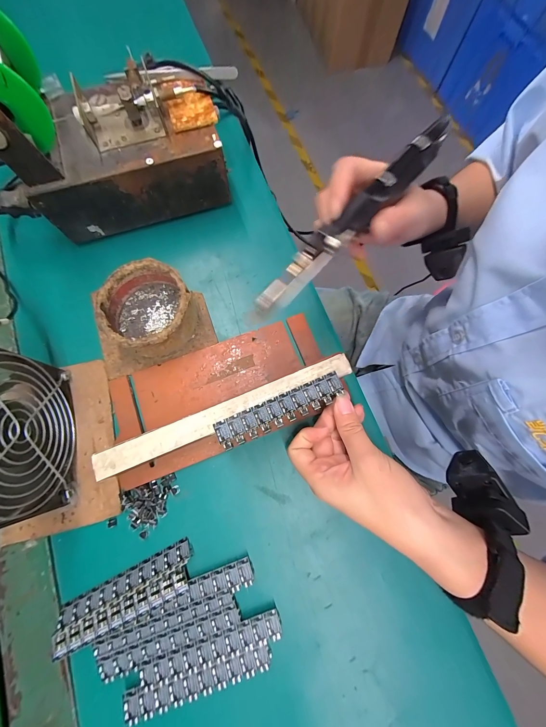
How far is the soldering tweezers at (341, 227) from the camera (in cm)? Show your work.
Edges: (255, 312), (448, 130)
True size across the view ≈ 18.7 cm
Size in pixels = √((448 − 255)² + (312 − 130)²) = 265 px
Focal length ≈ 280 px
Distance = focal length × true size / size in pixels = 280 × 18.7 / 265 = 19.8 cm
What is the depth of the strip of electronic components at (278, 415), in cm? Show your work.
Edges: (216, 438), (342, 384)
True size across the view ≈ 11.1 cm
Size in pixels = √((342 − 216)² + (438 − 384)²) = 137 px
Distance = focal length × true size / size in pixels = 280 × 11.1 / 137 = 22.7 cm
